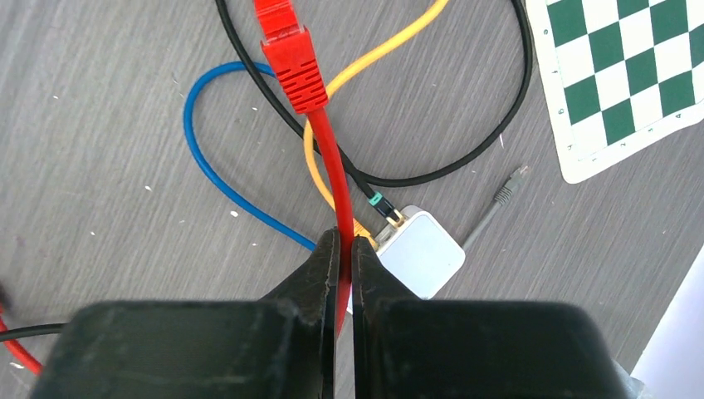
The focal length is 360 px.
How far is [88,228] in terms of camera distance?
25.1cm

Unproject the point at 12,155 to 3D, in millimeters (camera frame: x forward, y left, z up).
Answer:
(230, 221, 30)

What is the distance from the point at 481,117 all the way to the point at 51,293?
0.361 meters

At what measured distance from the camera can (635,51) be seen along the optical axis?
1.125 feet

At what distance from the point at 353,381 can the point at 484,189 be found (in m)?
0.217

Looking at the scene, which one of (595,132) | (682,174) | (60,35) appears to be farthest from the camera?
(682,174)

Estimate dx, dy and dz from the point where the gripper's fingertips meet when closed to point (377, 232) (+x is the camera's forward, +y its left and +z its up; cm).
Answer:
(16.1, -2.3, -1.0)

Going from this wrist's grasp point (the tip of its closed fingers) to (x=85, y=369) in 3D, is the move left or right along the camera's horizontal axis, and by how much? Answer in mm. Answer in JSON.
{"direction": "left", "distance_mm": 20}

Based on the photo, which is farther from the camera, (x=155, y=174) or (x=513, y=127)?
(x=513, y=127)

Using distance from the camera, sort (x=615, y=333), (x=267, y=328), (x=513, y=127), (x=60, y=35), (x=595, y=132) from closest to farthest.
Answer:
(x=267, y=328)
(x=60, y=35)
(x=513, y=127)
(x=595, y=132)
(x=615, y=333)

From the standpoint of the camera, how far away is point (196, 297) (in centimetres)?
28.1

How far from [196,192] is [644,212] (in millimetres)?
456

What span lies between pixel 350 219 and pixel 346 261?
0.054 feet

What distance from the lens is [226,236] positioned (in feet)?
0.911

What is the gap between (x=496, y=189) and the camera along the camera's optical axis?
336 millimetres

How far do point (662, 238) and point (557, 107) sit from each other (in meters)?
0.224

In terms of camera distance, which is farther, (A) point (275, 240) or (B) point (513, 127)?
(B) point (513, 127)

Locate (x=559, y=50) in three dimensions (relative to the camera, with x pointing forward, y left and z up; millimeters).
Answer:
(321, -186, 136)

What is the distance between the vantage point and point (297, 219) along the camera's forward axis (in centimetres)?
29.0

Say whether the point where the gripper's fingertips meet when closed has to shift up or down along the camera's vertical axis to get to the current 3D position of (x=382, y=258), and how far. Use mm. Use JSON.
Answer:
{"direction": "down", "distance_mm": 30}

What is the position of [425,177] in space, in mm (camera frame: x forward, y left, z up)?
(299, -59, 19)

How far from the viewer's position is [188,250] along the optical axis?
0.893 ft

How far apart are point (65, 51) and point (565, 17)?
38.8cm

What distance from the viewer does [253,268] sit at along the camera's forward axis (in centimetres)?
28.9

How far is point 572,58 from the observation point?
326 millimetres

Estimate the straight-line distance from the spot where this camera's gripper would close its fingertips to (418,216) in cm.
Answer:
15.3
